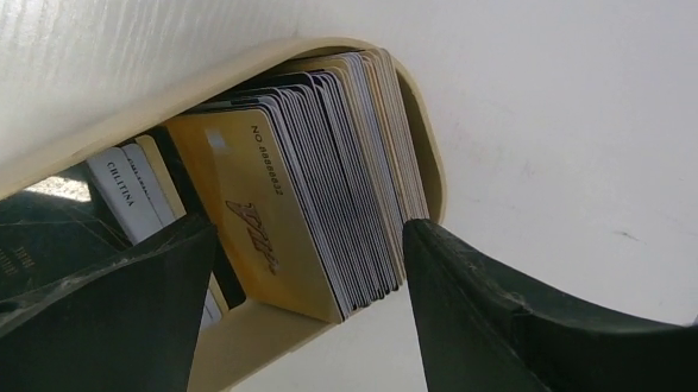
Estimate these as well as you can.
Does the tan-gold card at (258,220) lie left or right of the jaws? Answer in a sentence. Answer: With respect to the fingers, the tan-gold card at (258,220) is located on the left.
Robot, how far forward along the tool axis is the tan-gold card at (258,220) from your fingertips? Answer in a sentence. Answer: The approach depth from the fingertips to the tan-gold card at (258,220) is about 0.6 centimeters.
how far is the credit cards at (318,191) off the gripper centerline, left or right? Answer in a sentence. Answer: The side offset from the fingertips to the credit cards at (318,191) works out to 0.4 centimeters to the right.
